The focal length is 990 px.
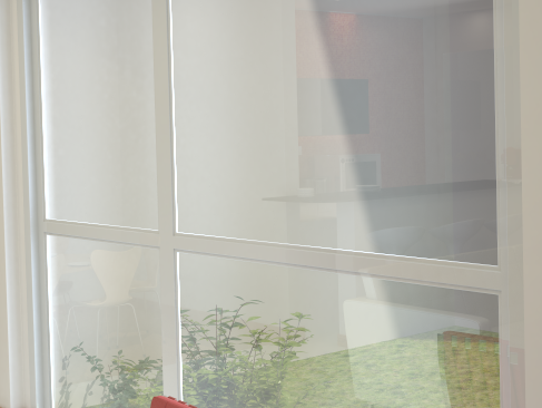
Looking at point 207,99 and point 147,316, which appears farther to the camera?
point 147,316

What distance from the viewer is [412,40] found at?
144 inches

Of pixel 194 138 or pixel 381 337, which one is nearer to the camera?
pixel 381 337

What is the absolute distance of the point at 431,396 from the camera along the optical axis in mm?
3718

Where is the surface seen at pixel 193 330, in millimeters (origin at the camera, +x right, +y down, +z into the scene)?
(-378, 610, 4770)

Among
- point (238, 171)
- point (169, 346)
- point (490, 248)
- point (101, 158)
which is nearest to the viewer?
point (490, 248)

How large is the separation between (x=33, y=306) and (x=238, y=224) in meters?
1.95

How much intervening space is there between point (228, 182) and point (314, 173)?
1.81ft

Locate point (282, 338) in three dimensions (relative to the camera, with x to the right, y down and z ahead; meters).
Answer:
(0.04, 0.58, 4.30)

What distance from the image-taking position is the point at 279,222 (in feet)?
14.0

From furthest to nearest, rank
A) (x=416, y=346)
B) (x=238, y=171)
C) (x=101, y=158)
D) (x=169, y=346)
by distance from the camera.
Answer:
(x=101, y=158) > (x=169, y=346) > (x=238, y=171) > (x=416, y=346)

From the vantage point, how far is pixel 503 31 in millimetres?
3361

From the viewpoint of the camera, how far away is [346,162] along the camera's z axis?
155 inches

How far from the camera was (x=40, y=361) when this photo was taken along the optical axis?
588 centimetres

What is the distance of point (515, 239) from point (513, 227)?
1.5 inches

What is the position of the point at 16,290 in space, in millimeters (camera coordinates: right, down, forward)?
(-1555, 529, 5925)

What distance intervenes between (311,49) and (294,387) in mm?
1429

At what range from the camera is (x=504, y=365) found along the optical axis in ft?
11.3

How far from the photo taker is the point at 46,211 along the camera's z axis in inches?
227

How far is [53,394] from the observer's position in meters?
5.84

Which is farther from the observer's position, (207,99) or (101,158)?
(101,158)

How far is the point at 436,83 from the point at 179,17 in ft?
5.14

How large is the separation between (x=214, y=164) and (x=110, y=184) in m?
0.90
